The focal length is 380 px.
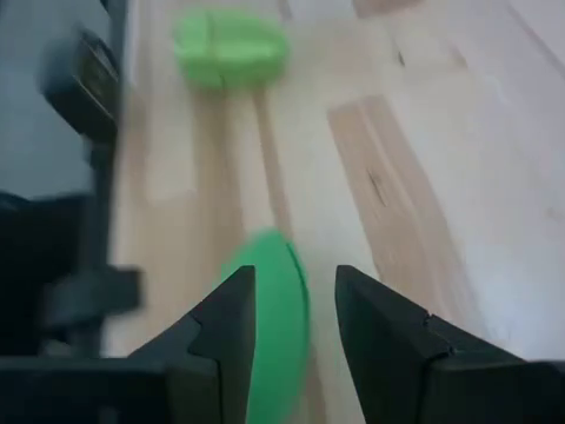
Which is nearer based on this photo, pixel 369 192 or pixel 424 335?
pixel 424 335

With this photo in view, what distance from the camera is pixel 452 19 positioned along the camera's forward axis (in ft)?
0.840

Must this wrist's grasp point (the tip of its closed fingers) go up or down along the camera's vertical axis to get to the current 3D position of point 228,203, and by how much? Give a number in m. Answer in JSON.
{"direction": "up", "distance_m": 0.025}

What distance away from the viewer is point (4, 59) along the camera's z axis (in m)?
1.937

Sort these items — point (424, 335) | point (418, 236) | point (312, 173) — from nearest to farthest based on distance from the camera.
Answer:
1. point (424, 335)
2. point (418, 236)
3. point (312, 173)

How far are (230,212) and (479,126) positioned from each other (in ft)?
0.470

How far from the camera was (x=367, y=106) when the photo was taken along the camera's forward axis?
234 millimetres

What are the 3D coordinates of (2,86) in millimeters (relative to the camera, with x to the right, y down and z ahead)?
(-1392, -625, 1816)

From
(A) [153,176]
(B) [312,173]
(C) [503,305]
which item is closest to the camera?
(C) [503,305]

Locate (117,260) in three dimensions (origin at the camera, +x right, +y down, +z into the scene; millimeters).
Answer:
(-95, 28, 213)

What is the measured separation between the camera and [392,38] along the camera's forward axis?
0.848 feet

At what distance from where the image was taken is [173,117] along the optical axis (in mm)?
262

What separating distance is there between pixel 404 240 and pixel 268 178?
8.1 cm

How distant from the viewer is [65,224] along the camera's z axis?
281 mm

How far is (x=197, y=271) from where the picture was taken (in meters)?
0.201

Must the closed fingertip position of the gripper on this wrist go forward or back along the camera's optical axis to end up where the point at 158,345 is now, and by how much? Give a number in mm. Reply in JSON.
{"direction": "back", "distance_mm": 49}

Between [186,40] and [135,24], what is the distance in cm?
12.7

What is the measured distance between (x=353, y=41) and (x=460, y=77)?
0.075 meters

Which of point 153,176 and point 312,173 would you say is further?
point 153,176

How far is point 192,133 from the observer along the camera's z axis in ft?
0.823

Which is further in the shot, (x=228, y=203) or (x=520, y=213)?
(x=228, y=203)

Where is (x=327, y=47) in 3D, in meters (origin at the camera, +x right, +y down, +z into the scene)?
(0.031, -0.113, 0.266)

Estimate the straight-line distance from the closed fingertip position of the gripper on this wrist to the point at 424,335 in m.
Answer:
0.047

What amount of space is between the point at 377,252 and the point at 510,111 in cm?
11.0

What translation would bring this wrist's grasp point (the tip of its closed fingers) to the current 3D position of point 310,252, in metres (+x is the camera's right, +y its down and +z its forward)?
(0.010, 0.001, 0.085)

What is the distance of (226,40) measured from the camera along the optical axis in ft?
0.786

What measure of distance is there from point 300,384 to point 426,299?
2.63 inches
